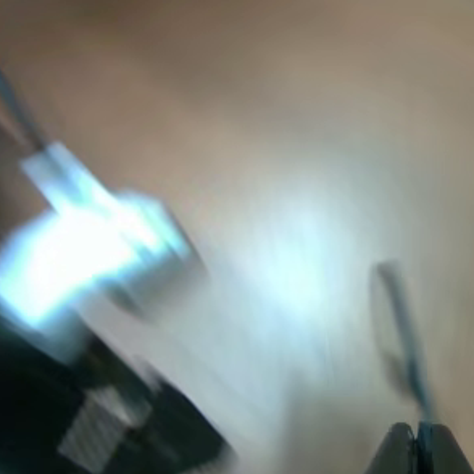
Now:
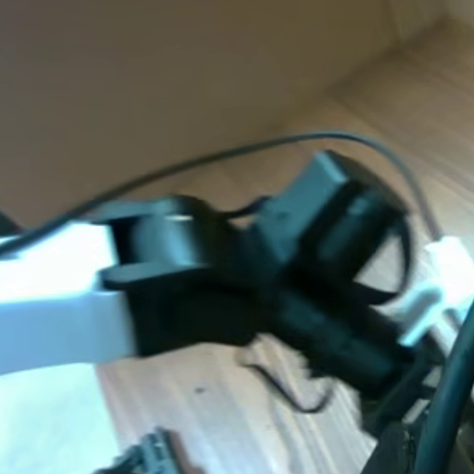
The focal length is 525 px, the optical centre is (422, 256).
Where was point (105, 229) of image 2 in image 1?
moved
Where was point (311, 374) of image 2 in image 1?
moved
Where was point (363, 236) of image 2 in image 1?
moved
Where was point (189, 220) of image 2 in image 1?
moved
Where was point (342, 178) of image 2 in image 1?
moved
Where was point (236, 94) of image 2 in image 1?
out of view
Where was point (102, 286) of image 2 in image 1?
moved
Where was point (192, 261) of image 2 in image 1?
moved
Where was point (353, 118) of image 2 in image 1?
[91, 31]
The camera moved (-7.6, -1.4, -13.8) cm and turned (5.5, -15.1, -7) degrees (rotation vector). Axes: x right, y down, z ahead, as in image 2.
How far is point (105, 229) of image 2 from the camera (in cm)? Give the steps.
Same point in image 1: it moved, so can't triangulate
Depth by eye: about 26.2 cm
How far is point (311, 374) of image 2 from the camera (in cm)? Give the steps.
Same point in image 1: it moved, so can't triangulate
Depth by eye: about 35.5 cm
